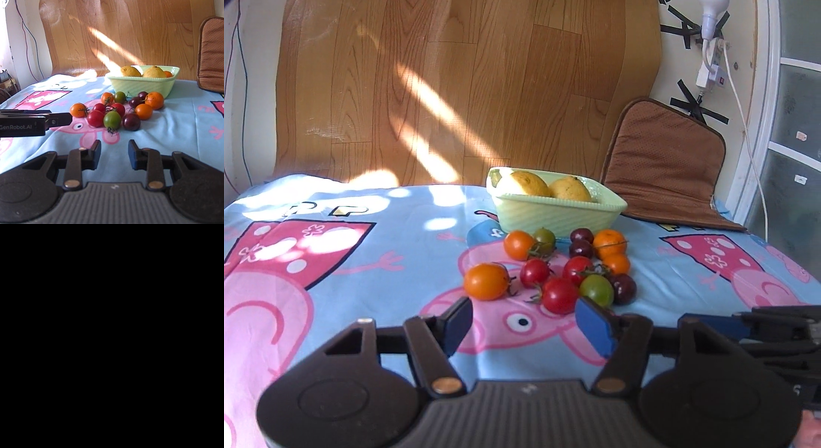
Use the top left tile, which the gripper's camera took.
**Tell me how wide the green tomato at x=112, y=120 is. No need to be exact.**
~3 cm.

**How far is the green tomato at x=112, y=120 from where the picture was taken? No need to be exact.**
~22 cm.

